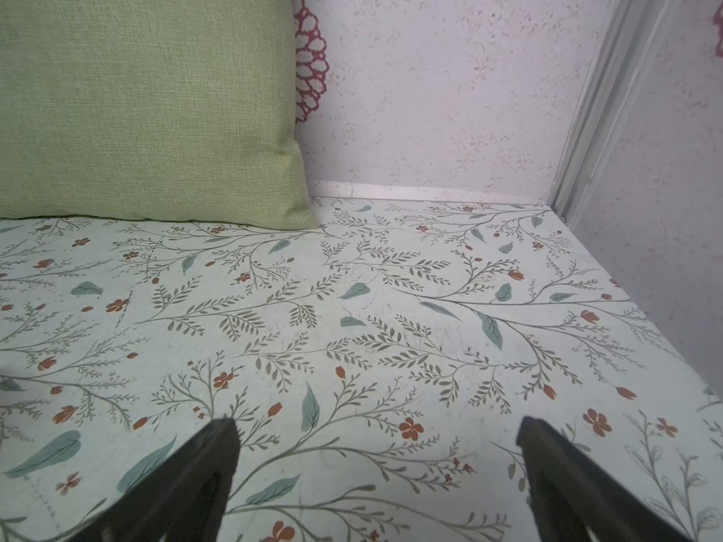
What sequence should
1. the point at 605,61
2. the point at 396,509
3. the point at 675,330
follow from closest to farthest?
the point at 396,509
the point at 675,330
the point at 605,61

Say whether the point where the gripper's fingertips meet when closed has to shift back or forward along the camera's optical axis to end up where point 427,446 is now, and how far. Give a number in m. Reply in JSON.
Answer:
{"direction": "forward", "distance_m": 0.096}

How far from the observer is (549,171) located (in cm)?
46.4

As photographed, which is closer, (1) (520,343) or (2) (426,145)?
(1) (520,343)

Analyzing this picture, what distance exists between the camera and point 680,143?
29.8 centimetres

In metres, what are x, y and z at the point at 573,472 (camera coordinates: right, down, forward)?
(0.052, 0.046, 0.073)

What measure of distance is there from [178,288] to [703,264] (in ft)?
1.683

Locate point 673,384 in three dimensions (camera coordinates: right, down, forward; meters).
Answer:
(0.239, 0.081, 0.219)

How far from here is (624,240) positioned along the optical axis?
1.196 feet

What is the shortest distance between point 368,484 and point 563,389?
0.510ft

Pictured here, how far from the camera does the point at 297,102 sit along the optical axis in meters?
0.447

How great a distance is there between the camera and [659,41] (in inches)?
12.60

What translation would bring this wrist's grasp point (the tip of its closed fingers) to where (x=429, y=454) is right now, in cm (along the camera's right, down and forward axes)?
(3.7, 5.7, 9.2)

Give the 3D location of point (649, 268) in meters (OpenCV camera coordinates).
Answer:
(0.333, -0.003, 0.332)

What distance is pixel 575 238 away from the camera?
375 mm

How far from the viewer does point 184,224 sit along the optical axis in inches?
15.79

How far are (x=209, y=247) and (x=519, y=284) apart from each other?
347 mm

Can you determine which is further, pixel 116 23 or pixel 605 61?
pixel 605 61

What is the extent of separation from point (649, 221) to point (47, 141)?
2.175 ft

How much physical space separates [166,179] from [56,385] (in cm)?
20.1

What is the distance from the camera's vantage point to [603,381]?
0.729 ft

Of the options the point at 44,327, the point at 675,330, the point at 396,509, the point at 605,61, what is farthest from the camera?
the point at 605,61

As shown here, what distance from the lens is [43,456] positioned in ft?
0.637

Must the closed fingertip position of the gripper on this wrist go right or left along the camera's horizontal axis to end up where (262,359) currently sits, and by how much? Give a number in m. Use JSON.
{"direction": "left", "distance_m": 0.083}

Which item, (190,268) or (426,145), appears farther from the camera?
(426,145)

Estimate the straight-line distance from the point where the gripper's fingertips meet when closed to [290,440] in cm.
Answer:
12.3

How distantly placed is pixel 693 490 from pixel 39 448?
1.288ft
